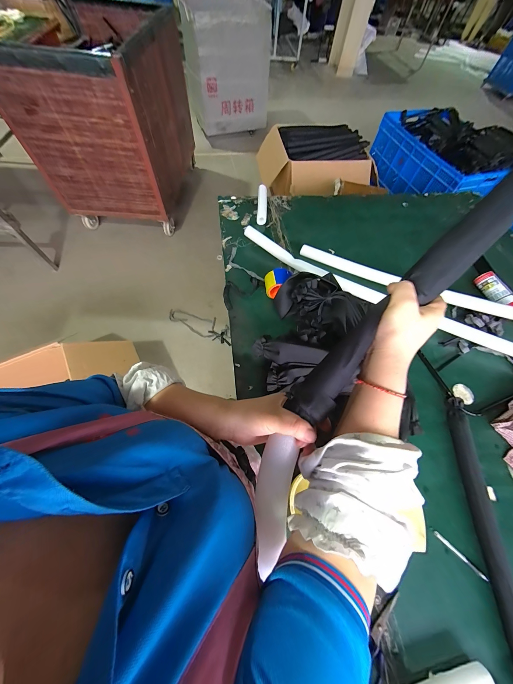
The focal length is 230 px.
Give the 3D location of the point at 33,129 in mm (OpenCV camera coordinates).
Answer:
(-1271, -1214, 1298)

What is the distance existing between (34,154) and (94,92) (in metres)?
0.705

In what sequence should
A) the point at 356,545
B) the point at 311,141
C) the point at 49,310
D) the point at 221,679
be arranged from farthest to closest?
the point at 311,141
the point at 49,310
the point at 356,545
the point at 221,679

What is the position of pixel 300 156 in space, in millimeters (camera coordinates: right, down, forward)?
(385, -1610, 1970)

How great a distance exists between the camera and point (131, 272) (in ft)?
6.108

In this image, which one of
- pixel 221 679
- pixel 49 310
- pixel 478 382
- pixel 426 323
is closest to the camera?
pixel 221 679

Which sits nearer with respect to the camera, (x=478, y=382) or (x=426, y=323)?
(x=426, y=323)

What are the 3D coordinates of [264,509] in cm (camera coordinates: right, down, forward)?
(1.0, 20.7, 28.2)

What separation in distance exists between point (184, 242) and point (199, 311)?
29.51 inches

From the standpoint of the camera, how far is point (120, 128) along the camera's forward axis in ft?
4.244

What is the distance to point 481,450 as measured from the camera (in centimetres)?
68.7

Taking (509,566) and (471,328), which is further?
(471,328)

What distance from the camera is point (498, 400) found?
2.476ft

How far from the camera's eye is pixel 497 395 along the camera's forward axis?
0.775 m

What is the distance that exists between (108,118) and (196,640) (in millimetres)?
1954

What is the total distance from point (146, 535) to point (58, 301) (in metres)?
2.133

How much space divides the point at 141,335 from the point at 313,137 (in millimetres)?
2195

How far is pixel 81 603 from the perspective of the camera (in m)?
0.137

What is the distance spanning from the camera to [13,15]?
4.669 ft

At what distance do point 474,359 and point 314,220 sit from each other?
86.8cm

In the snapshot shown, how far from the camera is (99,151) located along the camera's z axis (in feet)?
4.478

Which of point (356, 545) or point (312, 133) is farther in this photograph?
point (312, 133)

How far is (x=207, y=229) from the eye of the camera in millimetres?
2038
